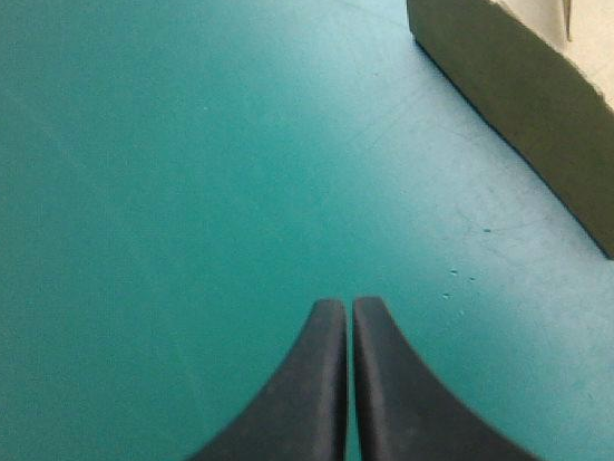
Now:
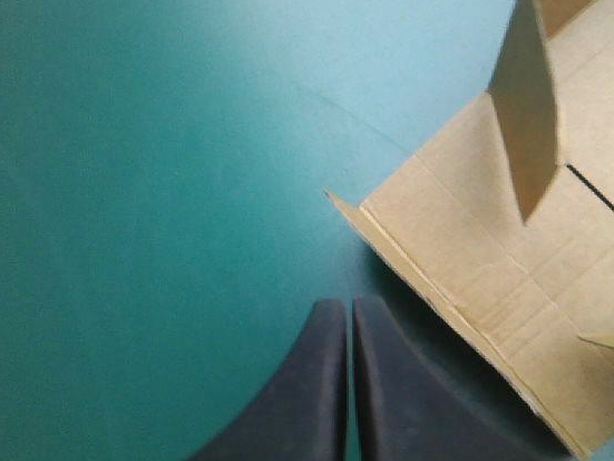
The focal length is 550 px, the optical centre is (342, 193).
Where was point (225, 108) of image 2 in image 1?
[243, 33]
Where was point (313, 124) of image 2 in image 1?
[336, 32]
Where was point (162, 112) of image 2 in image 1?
[180, 48]
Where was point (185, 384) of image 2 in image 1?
[249, 312]
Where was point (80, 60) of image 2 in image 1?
[92, 10]
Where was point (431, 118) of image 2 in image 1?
hidden
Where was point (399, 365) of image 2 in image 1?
on the gripper
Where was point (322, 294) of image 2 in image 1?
[371, 206]
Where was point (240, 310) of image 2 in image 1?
[290, 234]
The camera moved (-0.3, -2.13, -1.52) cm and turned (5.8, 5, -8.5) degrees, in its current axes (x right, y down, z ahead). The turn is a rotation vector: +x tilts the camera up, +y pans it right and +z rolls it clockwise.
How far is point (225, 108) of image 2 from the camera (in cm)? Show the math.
Same point in image 1: (243, 33)
Lens distortion: small
With the camera's turn undone = (243, 33) rotated by (-5.8, -5, 8.5) degrees = (217, 73)
Parallax in y = 73 - 108 = -35 px
Pixels from centre = 73 - 193 = -120 px
Depth = (focal length · move down - pixels from centre · move ahead) / parallax = (550 · (-2.13) - (-120) · (-1.52)) / (-35) = (-1171.5 - 182.4) / (-35) = -1353.9 / (-35) = 38.7 cm
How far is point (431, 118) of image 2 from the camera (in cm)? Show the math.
Same point in image 1: hidden, so can't triangulate
Depth by eye ≈ 37.1 cm
